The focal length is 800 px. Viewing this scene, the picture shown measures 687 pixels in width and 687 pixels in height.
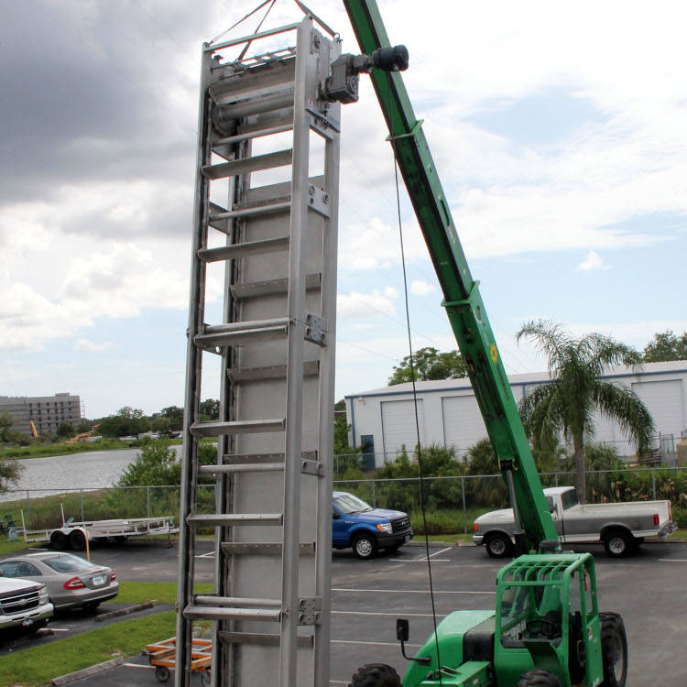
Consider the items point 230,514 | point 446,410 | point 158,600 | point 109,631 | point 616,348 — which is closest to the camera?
point 230,514

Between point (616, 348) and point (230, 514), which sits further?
point (616, 348)

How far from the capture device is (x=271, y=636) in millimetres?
5020

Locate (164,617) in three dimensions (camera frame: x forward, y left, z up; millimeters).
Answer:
(15766, 3535, -5416)

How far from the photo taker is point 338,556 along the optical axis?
23.8m

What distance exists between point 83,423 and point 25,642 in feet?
146

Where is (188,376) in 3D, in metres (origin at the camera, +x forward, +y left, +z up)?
(5.28, 1.03, -0.22)

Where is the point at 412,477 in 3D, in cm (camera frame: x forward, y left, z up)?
(3077, -266, -517)

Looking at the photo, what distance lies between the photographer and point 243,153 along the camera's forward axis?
19.0ft

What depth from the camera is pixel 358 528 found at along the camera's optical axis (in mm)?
22859

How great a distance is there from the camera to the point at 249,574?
203 inches

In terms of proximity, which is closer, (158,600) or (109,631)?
(109,631)

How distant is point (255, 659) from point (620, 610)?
11.1 m

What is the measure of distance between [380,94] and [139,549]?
22705mm

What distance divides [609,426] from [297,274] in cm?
4314

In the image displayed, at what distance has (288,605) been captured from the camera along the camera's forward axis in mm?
4531

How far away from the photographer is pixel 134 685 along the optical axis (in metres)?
11.5

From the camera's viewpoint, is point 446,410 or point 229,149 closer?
point 229,149

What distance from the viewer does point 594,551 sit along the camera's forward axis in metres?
21.0

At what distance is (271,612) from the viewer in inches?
182

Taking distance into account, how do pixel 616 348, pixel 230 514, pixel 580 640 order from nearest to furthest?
pixel 230 514
pixel 580 640
pixel 616 348

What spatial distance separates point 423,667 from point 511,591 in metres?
1.21

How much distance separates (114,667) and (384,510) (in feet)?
40.8
